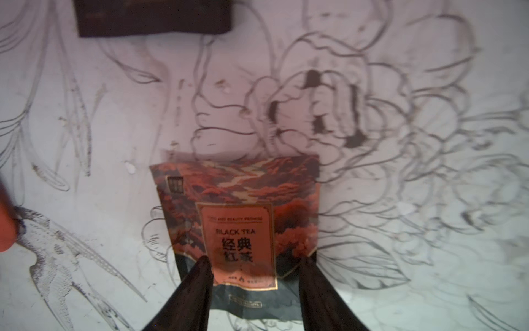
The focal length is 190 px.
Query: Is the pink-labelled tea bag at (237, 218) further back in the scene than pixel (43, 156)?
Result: No
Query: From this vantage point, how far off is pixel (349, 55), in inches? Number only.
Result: 2.7
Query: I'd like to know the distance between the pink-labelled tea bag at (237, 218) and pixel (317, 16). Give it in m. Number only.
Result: 0.081
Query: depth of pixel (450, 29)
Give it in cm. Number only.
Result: 6.1
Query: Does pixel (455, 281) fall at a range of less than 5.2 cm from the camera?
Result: No
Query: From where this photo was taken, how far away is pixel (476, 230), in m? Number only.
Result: 0.076
